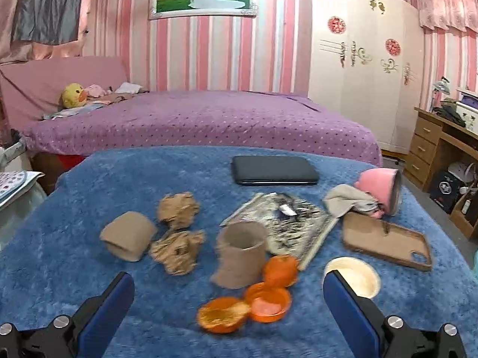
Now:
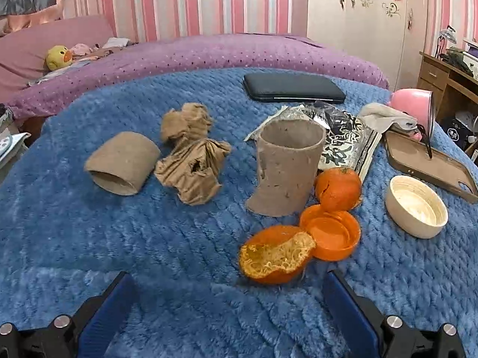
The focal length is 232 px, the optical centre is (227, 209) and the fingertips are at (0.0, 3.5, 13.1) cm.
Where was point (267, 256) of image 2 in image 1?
[215, 315]
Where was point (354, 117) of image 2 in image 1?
[314, 205]
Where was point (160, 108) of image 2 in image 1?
[159, 185]
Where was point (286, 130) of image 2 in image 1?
[243, 230]
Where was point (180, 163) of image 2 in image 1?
[168, 247]
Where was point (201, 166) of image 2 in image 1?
[182, 251]
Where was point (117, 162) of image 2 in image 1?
[124, 237]
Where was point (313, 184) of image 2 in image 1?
[262, 267]
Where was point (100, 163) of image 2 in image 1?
[111, 235]
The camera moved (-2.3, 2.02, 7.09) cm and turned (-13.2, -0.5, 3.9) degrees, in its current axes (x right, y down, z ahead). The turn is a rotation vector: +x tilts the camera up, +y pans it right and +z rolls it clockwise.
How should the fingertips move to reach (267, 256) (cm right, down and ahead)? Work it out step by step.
In image 1: (215, 315)
Lens distortion: small
Without the rotation = (215, 315) rotated by (13.2, 0.5, -3.9) degrees = (223, 256)
Shift in x = 223 - 267 = -44 px
Pixels from centre = 223 - 227 = -4 px
Depth = (focal length * move right - pixels from centre * move ahead) / shift = (232 * (-2.3) - (-4) * 7.09) / (-44) = (-533.6 - (-28.36)) / (-44) = -505.24 / (-44) = 11.5 cm
Right of the camera = (x - centre x) * depth / focal length = (267 - 227) * 11.5 / 232 = 2.0 cm
Down from the camera = (y - centre y) * depth / focal length = (256 - 209) * 11.5 / 232 = 2.3 cm
Offset = (right, down, depth) - fingertips = (2.0, 2.3, 11.5) - (0.0, 3.5, 13.1) = (2.0, -1.2, -1.6) cm
Between the fingers? maybe
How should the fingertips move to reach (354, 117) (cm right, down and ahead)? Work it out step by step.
In image 1: (314, 205)
Lens distortion: too large to triangulate
Depth by eye: about 20.1 cm
Right of the camera: about 13.2 cm
Down from the camera: about -9.5 cm
Offset = (right, down, depth) - fingertips = (13.2, -9.5, 20.1) - (0.0, 3.5, 13.1) = (13.2, -13.0, 7.0) cm
Between the fingers? no
